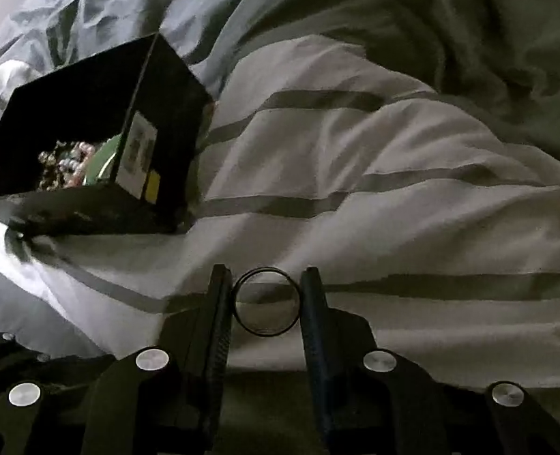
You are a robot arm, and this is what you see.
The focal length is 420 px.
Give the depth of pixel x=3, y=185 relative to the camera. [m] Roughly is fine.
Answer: Roughly 0.30 m.
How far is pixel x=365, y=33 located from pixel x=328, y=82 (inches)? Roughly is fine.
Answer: Approximately 2 in.
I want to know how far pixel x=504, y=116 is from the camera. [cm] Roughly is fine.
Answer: Somewhere near 20 cm.
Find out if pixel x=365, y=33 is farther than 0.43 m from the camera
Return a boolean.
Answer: false
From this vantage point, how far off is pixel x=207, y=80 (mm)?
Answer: Approximately 304 mm.
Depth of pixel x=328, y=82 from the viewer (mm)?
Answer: Looks like 194 mm.
